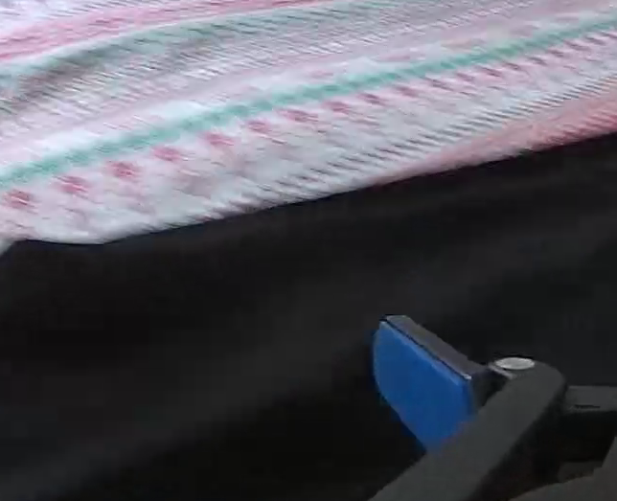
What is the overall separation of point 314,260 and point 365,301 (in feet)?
0.098

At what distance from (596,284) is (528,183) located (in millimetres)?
74

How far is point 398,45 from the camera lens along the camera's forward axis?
0.480 m

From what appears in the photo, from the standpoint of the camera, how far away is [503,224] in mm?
314

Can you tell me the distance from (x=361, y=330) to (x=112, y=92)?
23.2 cm

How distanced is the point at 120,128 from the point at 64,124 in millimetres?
33

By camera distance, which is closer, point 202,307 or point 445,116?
point 202,307

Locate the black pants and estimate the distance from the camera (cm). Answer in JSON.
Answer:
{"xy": [530, 258], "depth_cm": 29.5}

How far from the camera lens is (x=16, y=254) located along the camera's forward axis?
27.1cm

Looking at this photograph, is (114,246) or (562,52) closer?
(114,246)

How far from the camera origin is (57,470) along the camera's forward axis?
0.201 meters

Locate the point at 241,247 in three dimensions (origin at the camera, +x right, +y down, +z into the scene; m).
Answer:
(-0.027, -0.001, 0.289)

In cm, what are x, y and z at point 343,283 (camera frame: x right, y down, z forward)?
(1.4, 1.3, 27.6)

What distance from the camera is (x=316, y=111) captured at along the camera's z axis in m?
0.393

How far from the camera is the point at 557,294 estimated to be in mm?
280

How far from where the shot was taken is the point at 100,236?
0.300 meters

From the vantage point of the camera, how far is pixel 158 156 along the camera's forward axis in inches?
13.84

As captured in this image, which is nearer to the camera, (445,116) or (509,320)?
(509,320)
